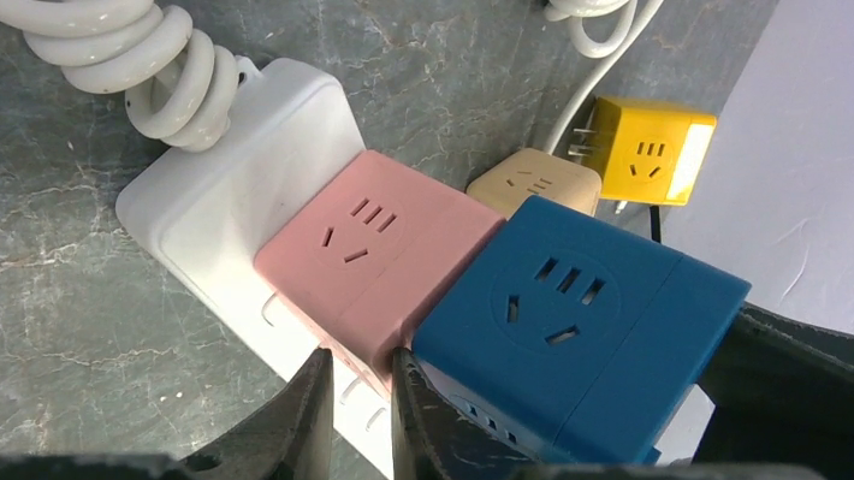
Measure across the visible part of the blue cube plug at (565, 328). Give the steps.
Real span ≈ 5.7 cm
Edges: (464, 272), (684, 394)
Span in the image = √((684 − 464)² + (394 − 272)²) = 252 px
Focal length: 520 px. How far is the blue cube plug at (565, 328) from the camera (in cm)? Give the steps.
Distance from the camera = focal length × real span / span in the image = 520 × 5.7 / 252 = 11.8 cm
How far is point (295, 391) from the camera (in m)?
0.11
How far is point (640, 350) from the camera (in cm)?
11.6
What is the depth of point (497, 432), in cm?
13.2
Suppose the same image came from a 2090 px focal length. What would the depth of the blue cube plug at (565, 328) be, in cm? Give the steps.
Distance from the camera = focal length × real span / span in the image = 2090 × 5.7 / 252 = 47.3 cm
